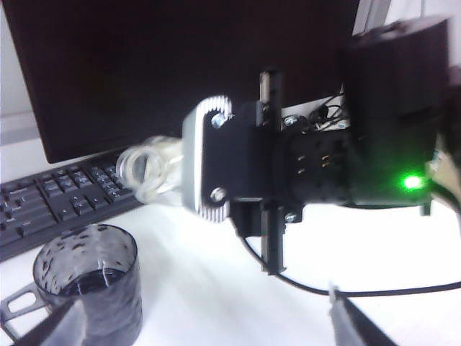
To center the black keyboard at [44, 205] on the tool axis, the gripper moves 0.236 m left and 0.156 m down.
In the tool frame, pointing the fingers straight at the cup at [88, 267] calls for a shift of 0.132 m left and 0.149 m down.
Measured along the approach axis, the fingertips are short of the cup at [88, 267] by 0.163 m.
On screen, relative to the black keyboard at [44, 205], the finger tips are lower.
